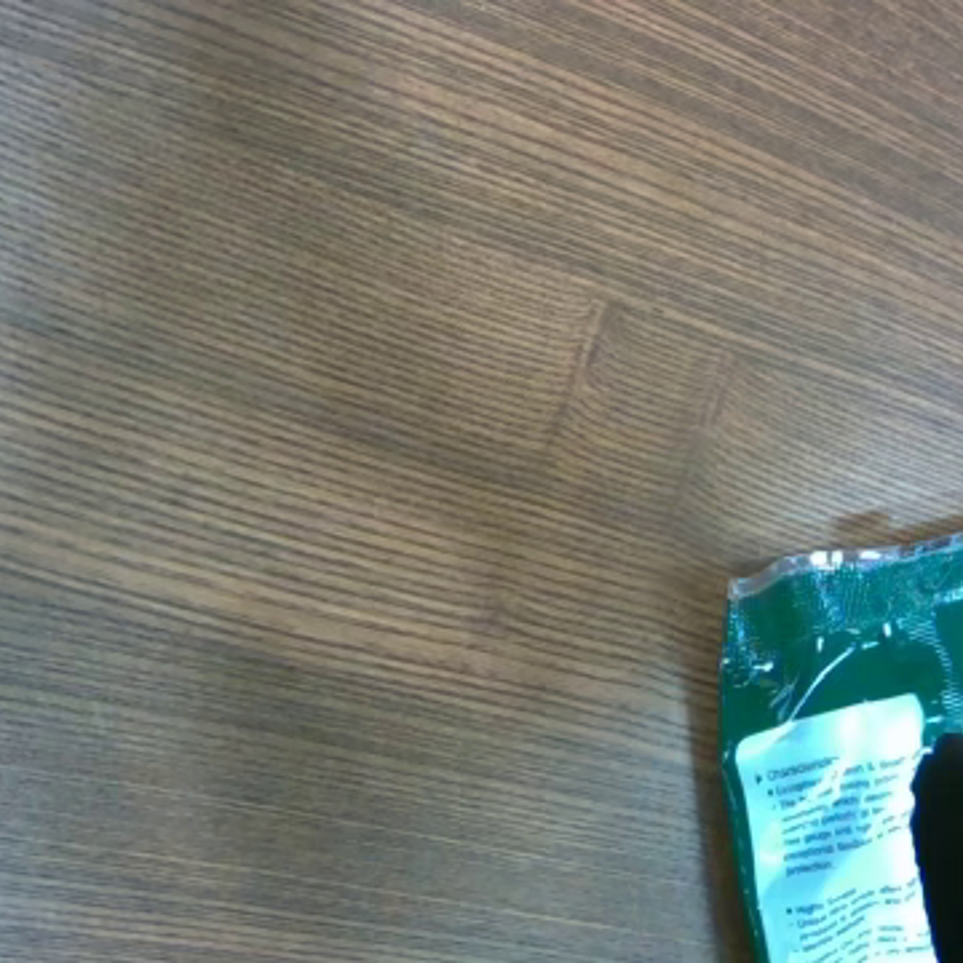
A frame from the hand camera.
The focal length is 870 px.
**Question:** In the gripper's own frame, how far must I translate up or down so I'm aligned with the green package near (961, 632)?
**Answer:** Move the gripper 6 centimetres down.

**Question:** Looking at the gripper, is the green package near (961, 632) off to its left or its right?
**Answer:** Pretty sure it's right.

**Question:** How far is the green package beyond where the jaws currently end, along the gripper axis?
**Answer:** I'd say 11 centimetres.

